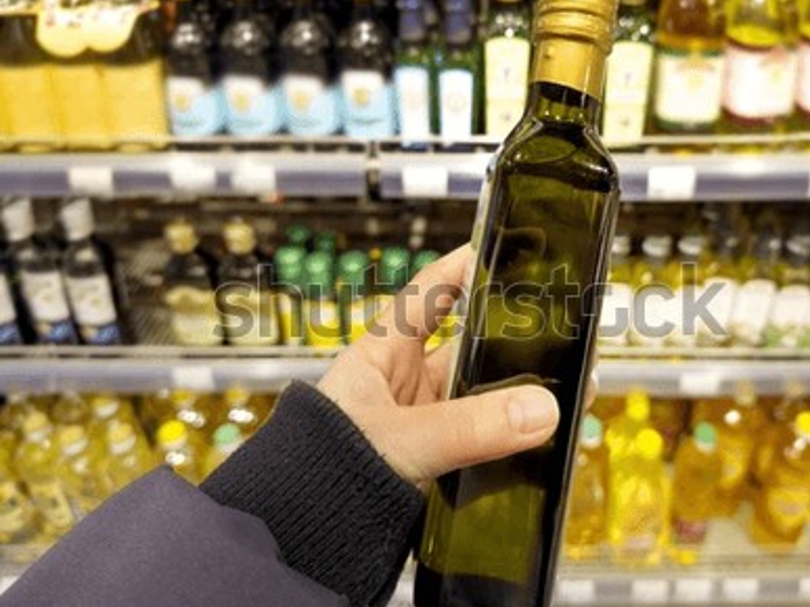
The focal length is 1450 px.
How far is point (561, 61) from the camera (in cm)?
56.7
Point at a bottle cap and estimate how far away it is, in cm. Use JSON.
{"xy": [576, 9], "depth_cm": 55.8}
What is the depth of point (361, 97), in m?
0.928
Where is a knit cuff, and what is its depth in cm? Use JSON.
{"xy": [325, 501], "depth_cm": 62.4}
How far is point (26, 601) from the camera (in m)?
0.558
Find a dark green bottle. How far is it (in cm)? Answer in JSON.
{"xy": [528, 319], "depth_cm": 62.0}
